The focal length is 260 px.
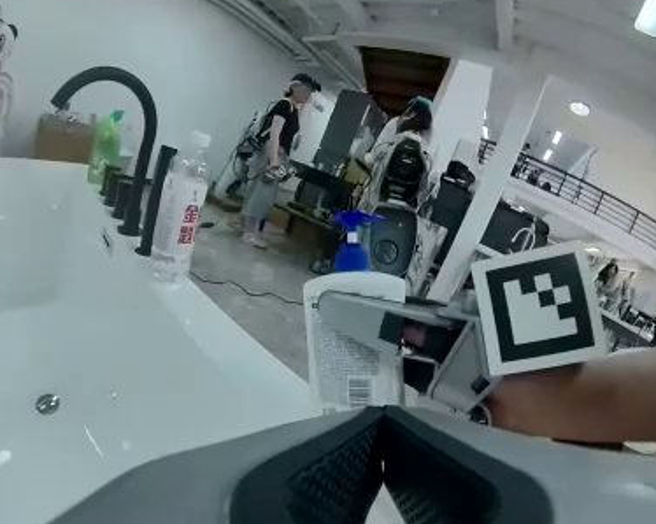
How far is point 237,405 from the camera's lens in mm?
256

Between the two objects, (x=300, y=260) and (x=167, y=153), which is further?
(x=300, y=260)

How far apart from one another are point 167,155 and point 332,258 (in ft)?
7.404

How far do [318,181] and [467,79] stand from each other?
7.611ft

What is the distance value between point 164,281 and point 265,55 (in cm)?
470.4

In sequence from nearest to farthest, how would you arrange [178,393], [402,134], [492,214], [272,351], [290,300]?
1. [178,393]
2. [272,351]
3. [402,134]
4. [290,300]
5. [492,214]

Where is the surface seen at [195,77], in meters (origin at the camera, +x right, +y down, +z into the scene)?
(-1.861, -2.449, 3.162)

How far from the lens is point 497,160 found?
2.103 metres

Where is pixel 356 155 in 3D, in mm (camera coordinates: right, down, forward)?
(349, -1426, 3419)

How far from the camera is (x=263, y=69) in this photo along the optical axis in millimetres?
3816

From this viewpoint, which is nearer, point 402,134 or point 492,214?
point 402,134

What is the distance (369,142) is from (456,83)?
1380mm

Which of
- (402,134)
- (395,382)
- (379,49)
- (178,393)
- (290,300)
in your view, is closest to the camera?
(395,382)

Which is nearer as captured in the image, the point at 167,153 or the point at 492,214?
the point at 167,153

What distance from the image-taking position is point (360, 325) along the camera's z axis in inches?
7.23

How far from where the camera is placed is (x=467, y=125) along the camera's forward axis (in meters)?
3.500

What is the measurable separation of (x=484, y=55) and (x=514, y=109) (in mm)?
742

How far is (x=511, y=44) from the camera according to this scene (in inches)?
72.41

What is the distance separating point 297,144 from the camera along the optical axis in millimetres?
5232

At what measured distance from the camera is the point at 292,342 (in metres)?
1.382

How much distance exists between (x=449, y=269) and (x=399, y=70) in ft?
9.839

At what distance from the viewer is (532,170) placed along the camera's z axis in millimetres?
6247

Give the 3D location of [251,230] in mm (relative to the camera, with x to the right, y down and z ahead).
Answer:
(-788, -326, 2778)
